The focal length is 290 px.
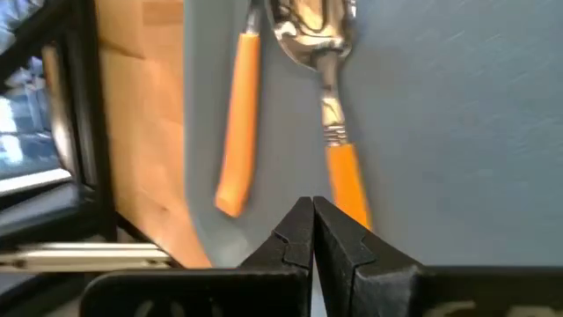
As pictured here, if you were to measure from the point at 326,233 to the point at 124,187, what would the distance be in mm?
308

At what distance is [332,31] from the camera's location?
131 mm

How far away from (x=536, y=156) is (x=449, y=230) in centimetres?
4.3

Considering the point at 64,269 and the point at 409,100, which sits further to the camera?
the point at 64,269

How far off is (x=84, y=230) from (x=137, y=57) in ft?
0.69

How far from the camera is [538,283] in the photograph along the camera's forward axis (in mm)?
35

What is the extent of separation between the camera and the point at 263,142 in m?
0.18

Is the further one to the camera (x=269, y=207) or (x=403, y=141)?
(x=269, y=207)

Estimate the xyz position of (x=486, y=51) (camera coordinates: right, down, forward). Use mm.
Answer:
(72, -39, 102)

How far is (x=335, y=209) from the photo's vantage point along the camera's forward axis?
0.09m

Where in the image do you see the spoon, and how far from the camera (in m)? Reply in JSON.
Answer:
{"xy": [327, 97], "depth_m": 0.138}

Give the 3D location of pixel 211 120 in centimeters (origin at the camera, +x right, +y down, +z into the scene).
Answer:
(-5.0, -2.6, 18.8)

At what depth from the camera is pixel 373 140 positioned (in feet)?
0.44

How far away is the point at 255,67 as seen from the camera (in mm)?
160

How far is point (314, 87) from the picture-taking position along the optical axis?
147 mm

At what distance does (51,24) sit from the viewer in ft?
0.81

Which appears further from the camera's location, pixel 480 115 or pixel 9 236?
pixel 9 236

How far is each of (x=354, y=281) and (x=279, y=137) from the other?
118 mm
